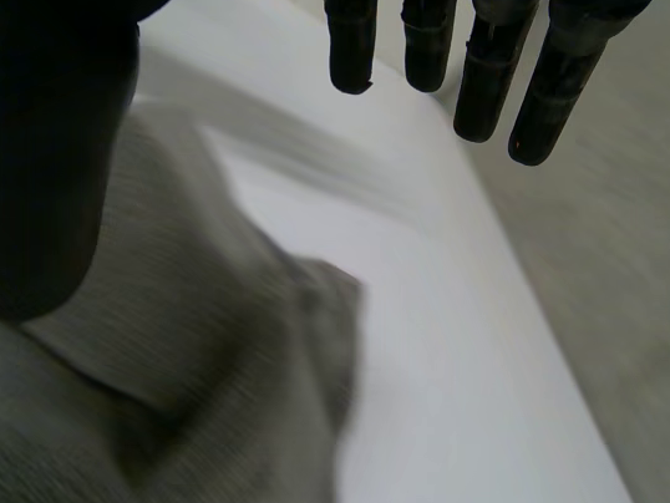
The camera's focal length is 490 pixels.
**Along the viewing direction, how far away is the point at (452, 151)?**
Maybe 84 centimeters.

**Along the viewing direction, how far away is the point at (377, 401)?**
Maybe 38 centimeters.

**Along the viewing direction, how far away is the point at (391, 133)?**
Maybe 69 centimeters.

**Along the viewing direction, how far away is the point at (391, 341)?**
Maybe 43 centimeters.

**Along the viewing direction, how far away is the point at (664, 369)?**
Maybe 58 centimeters.

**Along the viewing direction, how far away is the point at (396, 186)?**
Maybe 61 centimeters.

